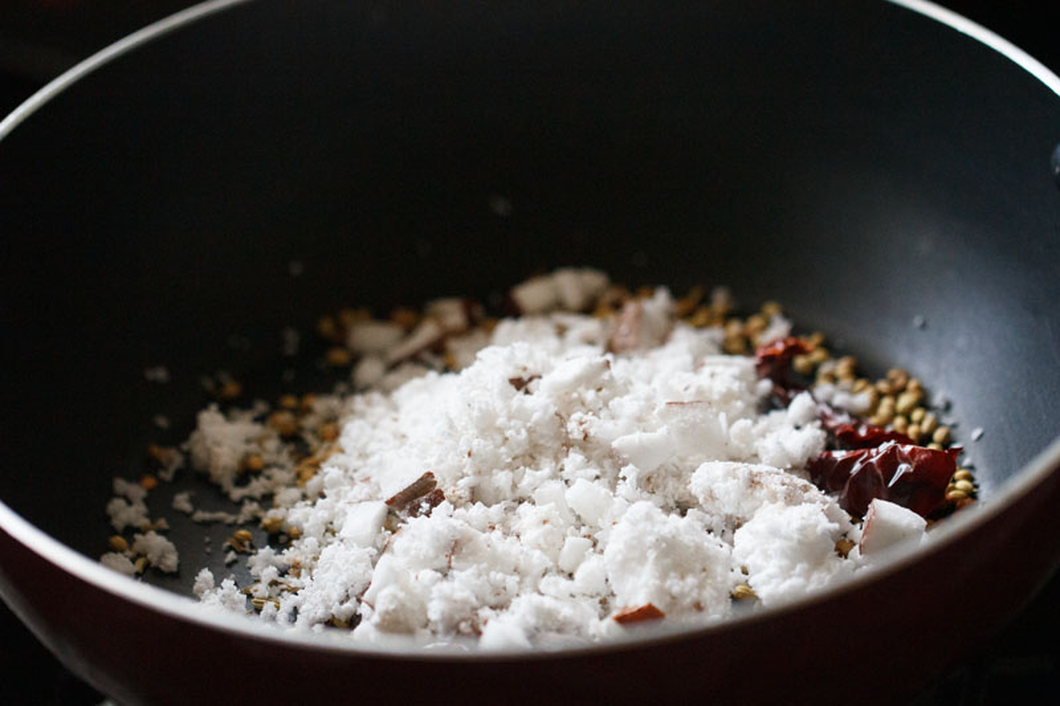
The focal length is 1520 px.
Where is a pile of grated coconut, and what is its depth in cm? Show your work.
Position in the image: (542, 482)
Endpoints: (111, 562), (913, 515)
Span in pixels = √((913 - 111)² + (562 - 515)²) = 803 px
Real span ≈ 16.9 cm
Distance from the camera = focal length · real span / span in pixels = 1520 · 16.9 / 803 = 32.0 cm
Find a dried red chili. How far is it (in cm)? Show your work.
Position in the image: (887, 476)
Endpoints: (810, 476), (952, 476)
Span in pixels = 952 - 810 = 142 px
Real span ≈ 3.0 cm
Distance from the camera = focal length · real span / span in pixels = 1520 · 3.0 / 142 = 32.1 cm
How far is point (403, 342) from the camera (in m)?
0.398
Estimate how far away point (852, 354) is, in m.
0.380
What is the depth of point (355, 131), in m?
0.394
